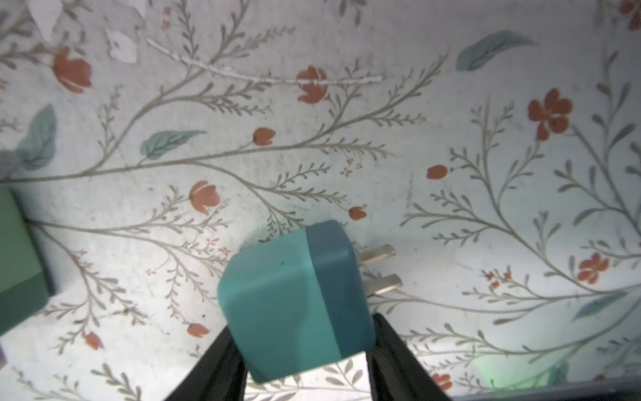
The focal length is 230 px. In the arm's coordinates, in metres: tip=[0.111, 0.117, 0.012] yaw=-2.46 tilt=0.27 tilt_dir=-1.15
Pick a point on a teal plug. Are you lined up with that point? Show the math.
Teal plug: at (272, 288)
Spot straight below the gripper: (314, 326)
Gap right in the picture ≈ -0.014 m
Gap up in the picture ≈ 0.028 m
Picture right, in the arm's axes = (cos(yaw), sin(yaw)) = (cos(-2.46), sin(-2.46)) = (-0.777, -0.630)
Picture up, in the arm's axes = (-sin(yaw), cos(yaw)) = (0.630, -0.777)
Move = gap right * picture right + gap up * picture up = -0.014 * (-0.777, -0.630) + 0.028 * (0.630, -0.777) = (0.029, -0.013) m
New position = tip + move = (0.111, 0.117) + (0.029, -0.013) = (0.140, 0.104) m
Distance to move = sqrt(0.029^2 + (-0.013)^2) = 0.032 m
Lined up (within 0.02 m)? 0.032 >= 0.02, so no
